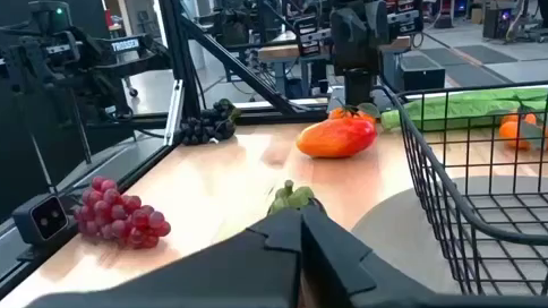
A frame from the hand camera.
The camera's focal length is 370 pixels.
Query: Report the point-to-point distance between the spot at (454,42) and the spot at (254,244). I need it in centimeters. No need to be exact.
Result: around 534 cm
Query: Kindly provide the distance between the spot at (527,32) and the spot at (516,13). I need it in centimeters. No need to be exact.
Result: around 26 cm
Query: Where along the depth axis is the spot at (516,13), counting from the camera (centimeters)? No need to be exact.
Result: around 448 cm
Query: Estimate how far from the lens the spot at (254,244) is. I need it in centimeters. No need to be exact.
Result: around 7 cm
Query: From the camera's point of view, is the spot at (66,256) more than 87 cm away?
Result: no
Query: Of the two, the spot at (545,264) and the spot at (527,32), which is closest to the camera?
Result: the spot at (545,264)
Query: hey which is further back, the spot at (454,42) or the spot at (84,247)
Result: the spot at (454,42)
